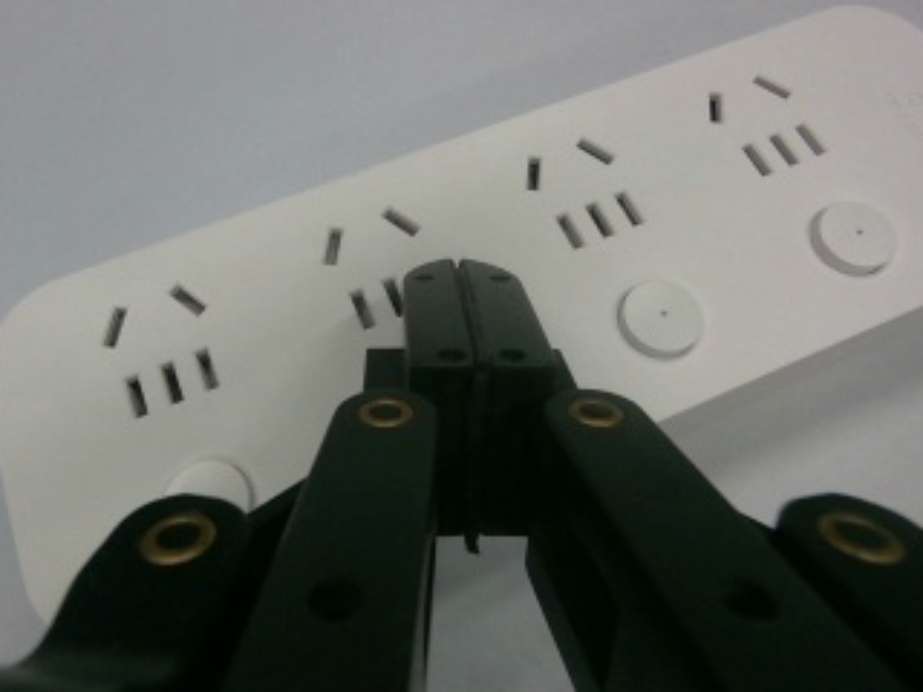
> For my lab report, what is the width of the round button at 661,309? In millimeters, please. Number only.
15
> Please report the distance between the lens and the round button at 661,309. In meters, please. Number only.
0.113
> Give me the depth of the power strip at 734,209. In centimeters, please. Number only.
12.2
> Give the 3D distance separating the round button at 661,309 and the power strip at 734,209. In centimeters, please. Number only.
2.8
